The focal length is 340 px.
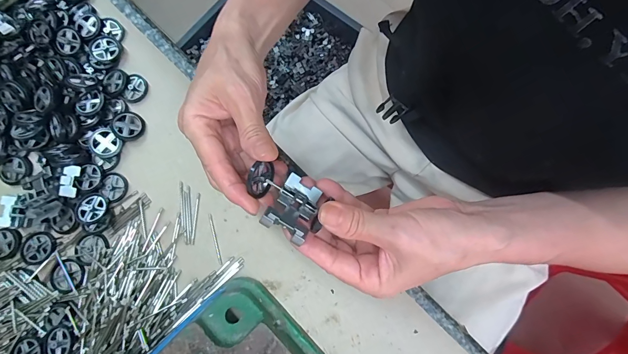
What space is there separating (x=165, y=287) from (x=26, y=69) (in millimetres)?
242

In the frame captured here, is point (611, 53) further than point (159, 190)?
No

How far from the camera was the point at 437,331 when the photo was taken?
269 mm

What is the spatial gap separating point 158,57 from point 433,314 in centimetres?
34.6

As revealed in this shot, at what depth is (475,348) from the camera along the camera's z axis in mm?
267

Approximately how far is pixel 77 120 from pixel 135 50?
87mm

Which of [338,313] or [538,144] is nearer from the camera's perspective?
[338,313]

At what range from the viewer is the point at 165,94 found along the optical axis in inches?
12.76

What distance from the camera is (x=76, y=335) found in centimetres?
26.7

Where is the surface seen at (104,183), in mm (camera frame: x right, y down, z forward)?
(-188, 5, 302)

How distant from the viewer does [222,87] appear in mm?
228

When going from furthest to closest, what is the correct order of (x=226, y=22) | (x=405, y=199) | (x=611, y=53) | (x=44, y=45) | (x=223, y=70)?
(x=405, y=199)
(x=44, y=45)
(x=226, y=22)
(x=223, y=70)
(x=611, y=53)

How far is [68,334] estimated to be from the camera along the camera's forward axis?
26.7cm

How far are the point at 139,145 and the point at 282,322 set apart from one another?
0.673 feet

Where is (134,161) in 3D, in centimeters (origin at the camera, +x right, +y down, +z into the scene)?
(-16.5, -1.4, 30.9)

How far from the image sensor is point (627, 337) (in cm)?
55.5

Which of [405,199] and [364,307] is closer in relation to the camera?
[364,307]

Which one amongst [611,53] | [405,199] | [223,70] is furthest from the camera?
[405,199]

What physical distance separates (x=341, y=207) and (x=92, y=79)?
26.5 centimetres

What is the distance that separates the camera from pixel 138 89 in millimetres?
321

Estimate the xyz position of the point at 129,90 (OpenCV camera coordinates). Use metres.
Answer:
(-0.175, -0.082, 0.320)

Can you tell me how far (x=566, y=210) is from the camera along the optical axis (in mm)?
254

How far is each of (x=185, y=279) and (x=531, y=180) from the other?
34.3 centimetres
